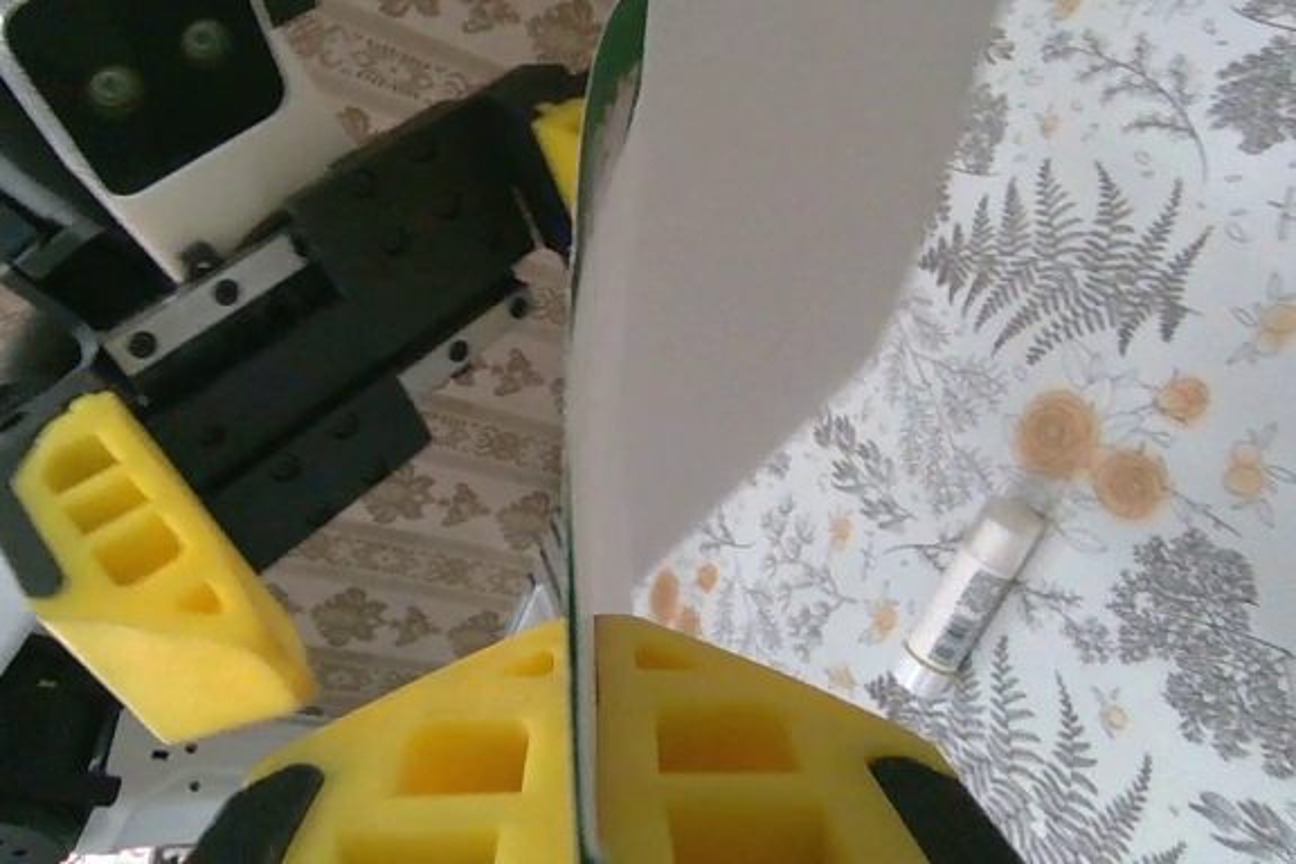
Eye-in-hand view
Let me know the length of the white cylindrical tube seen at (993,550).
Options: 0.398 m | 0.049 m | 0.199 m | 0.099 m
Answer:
0.099 m
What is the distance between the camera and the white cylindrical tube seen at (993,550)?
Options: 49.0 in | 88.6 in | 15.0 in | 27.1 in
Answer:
15.0 in
